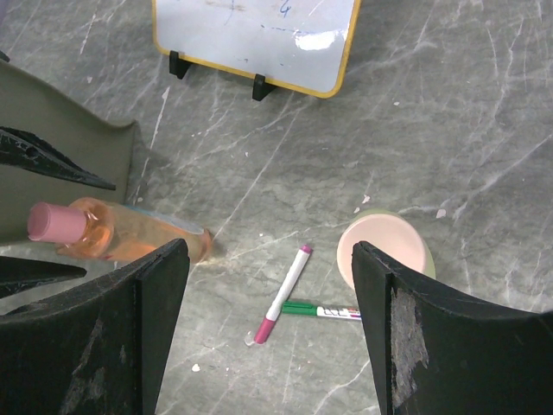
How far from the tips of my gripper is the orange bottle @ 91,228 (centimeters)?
Roughly 20.7 cm.
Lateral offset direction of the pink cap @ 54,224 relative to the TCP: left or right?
Left.
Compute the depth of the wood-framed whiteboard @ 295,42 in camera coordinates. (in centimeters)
Roughly 38.7 cm.
